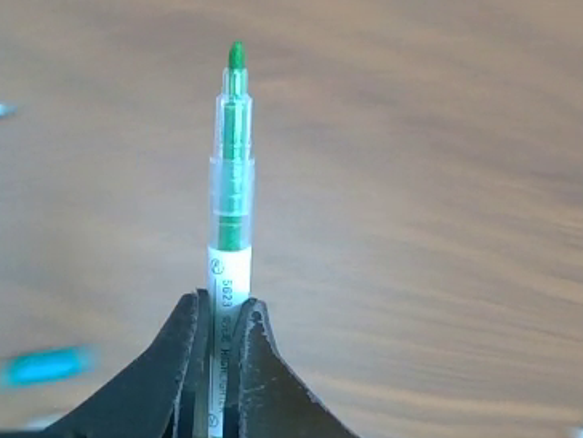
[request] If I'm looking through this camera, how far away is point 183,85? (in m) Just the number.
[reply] 0.304
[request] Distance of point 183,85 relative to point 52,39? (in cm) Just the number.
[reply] 6.4
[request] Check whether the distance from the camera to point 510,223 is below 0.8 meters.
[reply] yes
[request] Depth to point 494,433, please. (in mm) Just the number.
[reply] 363
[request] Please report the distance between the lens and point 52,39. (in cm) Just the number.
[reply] 28.0
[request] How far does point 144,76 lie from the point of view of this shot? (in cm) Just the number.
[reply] 29.6
